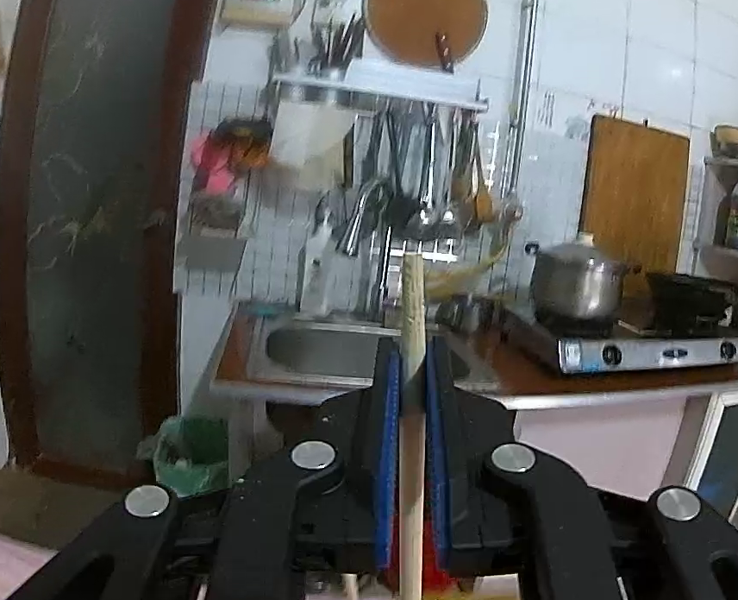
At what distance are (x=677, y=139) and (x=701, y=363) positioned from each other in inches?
32.95

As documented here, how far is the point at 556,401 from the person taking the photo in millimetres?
1046

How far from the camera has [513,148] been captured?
1472 mm

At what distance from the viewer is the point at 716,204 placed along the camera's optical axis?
1.640 metres

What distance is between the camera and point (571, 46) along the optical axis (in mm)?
1449

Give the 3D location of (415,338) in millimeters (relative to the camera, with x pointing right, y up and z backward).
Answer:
(11, -9, -126)

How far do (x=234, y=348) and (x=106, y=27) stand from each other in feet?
3.285

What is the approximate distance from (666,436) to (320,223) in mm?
1108

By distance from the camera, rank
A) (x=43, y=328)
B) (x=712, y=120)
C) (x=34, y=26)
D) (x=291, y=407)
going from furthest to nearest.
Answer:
(x=712, y=120)
(x=43, y=328)
(x=34, y=26)
(x=291, y=407)

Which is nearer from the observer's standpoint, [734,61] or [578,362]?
[578,362]

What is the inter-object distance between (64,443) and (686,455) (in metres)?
1.910

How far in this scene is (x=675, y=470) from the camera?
1.255 meters

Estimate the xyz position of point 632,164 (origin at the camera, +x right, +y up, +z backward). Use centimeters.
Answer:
(86.0, 42.5, -154.9)

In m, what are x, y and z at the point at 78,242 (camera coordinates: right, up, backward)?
(-0.865, 0.142, -1.407)

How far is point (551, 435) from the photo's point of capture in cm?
111.8

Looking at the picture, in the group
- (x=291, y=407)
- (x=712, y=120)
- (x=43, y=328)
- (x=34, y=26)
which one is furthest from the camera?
(x=712, y=120)

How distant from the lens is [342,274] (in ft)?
4.708

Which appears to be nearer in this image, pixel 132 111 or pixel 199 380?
pixel 132 111

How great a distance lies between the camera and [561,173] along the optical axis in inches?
60.42

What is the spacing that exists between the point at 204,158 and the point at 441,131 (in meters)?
0.654

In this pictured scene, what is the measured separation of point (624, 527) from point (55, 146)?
64.89 inches

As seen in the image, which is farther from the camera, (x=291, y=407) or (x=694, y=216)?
(x=694, y=216)

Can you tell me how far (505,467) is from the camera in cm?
7.7
